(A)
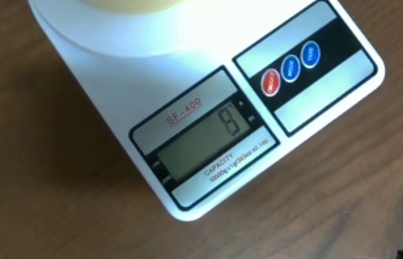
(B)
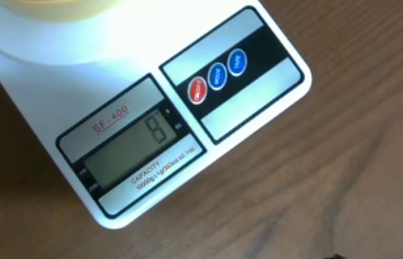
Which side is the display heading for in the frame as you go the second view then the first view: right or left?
Right

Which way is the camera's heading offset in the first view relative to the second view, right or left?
Left

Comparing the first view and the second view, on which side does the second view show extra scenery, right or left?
Right

